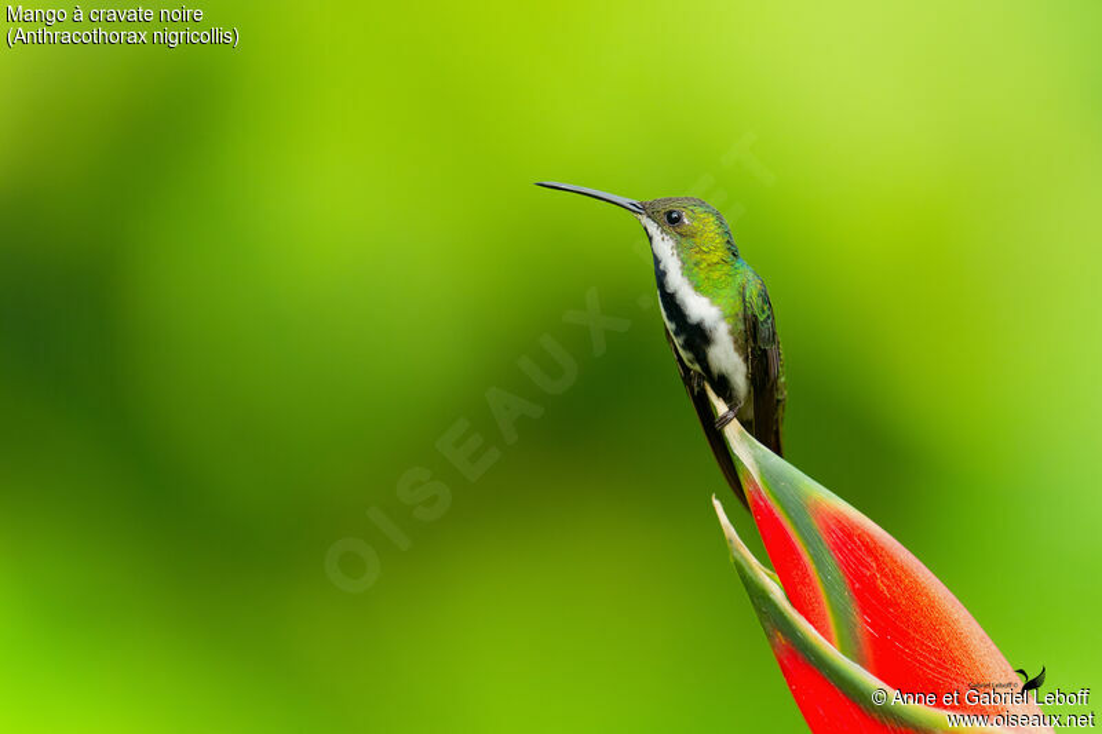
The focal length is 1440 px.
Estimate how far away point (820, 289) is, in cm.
43.6
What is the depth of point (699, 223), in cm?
32.4
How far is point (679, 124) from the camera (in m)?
0.432
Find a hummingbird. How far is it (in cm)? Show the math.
Location: (711, 320)
Endpoints: (661, 198), (774, 452)
Size in pixels = √((774 − 661)² + (452 − 198)²) = 278 px
Real size ≈ 6.3 cm
Depth = focal length × real size ÷ size in pixels = 1440 × 6.3 ÷ 278 = 32.6 cm
